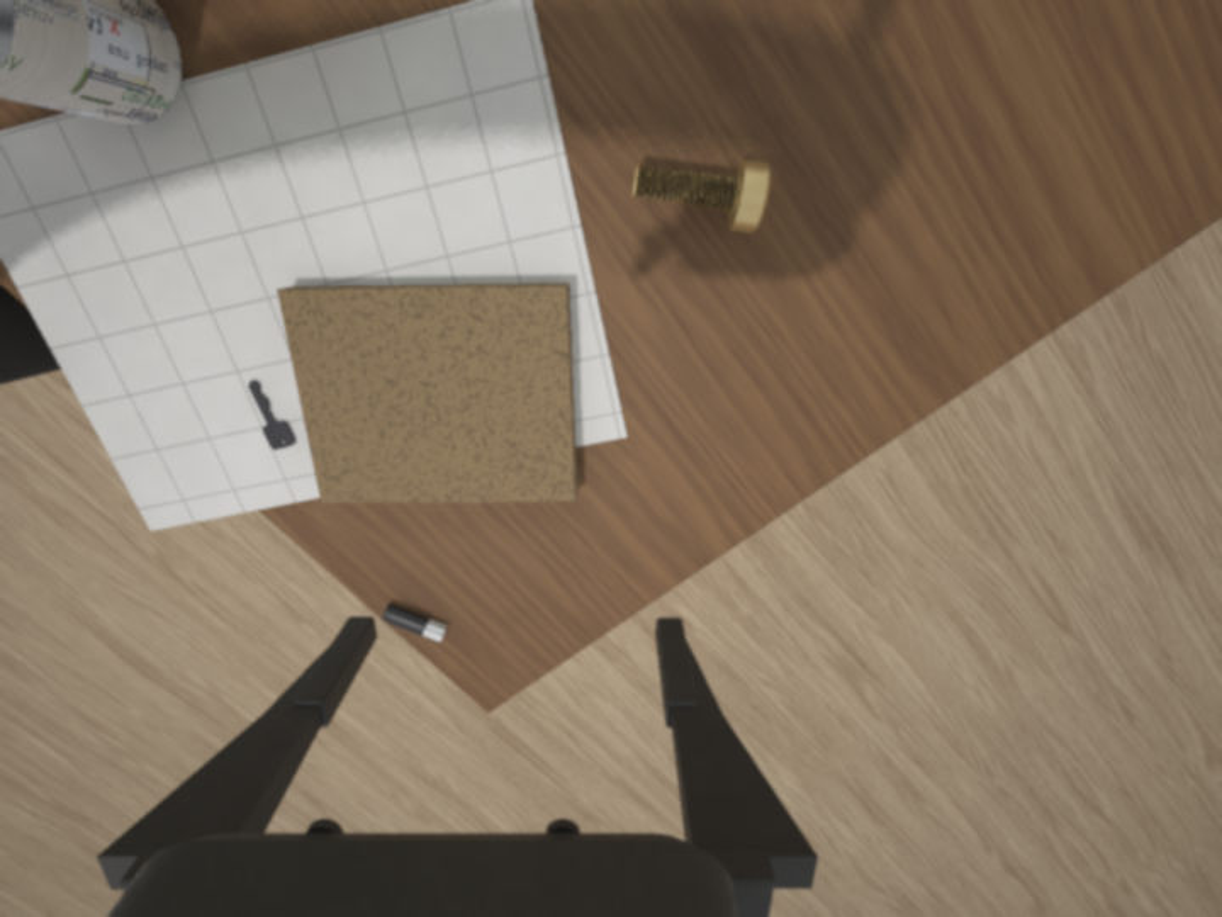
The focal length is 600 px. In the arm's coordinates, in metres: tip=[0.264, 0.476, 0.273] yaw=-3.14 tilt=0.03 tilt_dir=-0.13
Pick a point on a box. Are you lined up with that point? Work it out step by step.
Box: at (437, 391)
Where the gripper would land: (583, 379)
Error right in the picture ~ -0.095 m
Error up in the picture ~ -0.005 m
Picture right, in the arm's axes = (cos(yaw), sin(yaw)) = (cos(-3.14), sin(-3.14)) = (-1.000, -0.002)
Picture up, in the arm's axes = (-sin(yaw), cos(yaw)) = (0.002, -1.000)
Move = error right * picture right + error up * picture up = -0.095 * (-1.000, -0.002) + (-0.005) * (0.002, -1.000) = (0.095, 0.005) m
Goal = tip + move = (0.264, 0.476) + (0.095, 0.005) = (0.359, 0.481) m
Length of the move = sqrt(0.095**2 + 0.005**2) = 0.095 m
Lined up (within 0.02 m)? 0.095 >= 0.02, so no
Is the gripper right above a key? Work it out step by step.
Key: at (272, 427)
Where the gripper would land: (583, 379)
Error right in the picture ~ -0.219 m
Error up in the picture ~ -0.037 m
Picture right, in the arm's axes = (cos(yaw), sin(yaw)) = (cos(-3.14), sin(-3.14)) = (-1.000, -0.002)
Picture up, in the arm's axes = (-sin(yaw), cos(yaw)) = (0.002, -1.000)
Move = error right * picture right + error up * picture up = -0.219 * (-1.000, -0.002) + (-0.037) * (0.002, -1.000) = (0.219, 0.037) m
Goal = tip + move = (0.264, 0.476) + (0.219, 0.037) = (0.483, 0.513) m
Length of the move = sqrt(0.219**2 + 0.037**2) = 0.222 m
Lined up (within 0.02 m)? 0.222 >= 0.02, so no
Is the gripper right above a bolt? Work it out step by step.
Bolt: at (711, 191)
Where the gripper would land: (583, 379)
Error right in the picture ~ 0.075 m
Error up in the picture ~ 0.117 m
Picture right, in the arm's axes = (cos(yaw), sin(yaw)) = (cos(-3.14), sin(-3.14)) = (-1.000, -0.002)
Picture up, in the arm's axes = (-sin(yaw), cos(yaw)) = (0.002, -1.000)
Move = error right * picture right + error up * picture up = 0.075 * (-1.000, -0.002) + 0.117 * (0.002, -1.000) = (-0.075, -0.117) m
Goal = tip + move = (0.264, 0.476) + (-0.075, -0.117) = (0.189, 0.359) m
Length of the move = sqrt((-0.075)**2 + (-0.117)**2) = 0.139 m
Lined up (within 0.02 m)? 0.139 >= 0.02, so no
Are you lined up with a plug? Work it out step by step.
Plug: at (413, 622)
Where the gripper would land: (583, 379)
Error right in the picture ~ -0.134 m
Error up in the picture ~ -0.195 m
Picture right, in the arm's axes = (cos(yaw), sin(yaw)) = (cos(-3.14), sin(-3.14)) = (-1.000, -0.002)
Picture up, in the arm's axes = (-sin(yaw), cos(yaw)) = (0.002, -1.000)
Move = error right * picture right + error up * picture up = -0.134 * (-1.000, -0.002) + (-0.195) * (0.002, -1.000) = (0.134, 0.195) m
Goal = tip + move = (0.264, 0.476) + (0.134, 0.195) = (0.398, 0.671) m
Length of the move = sqrt(0.134**2 + 0.195**2) = 0.237 m
Lined up (within 0.02 m)? 0.237 >= 0.02, so no
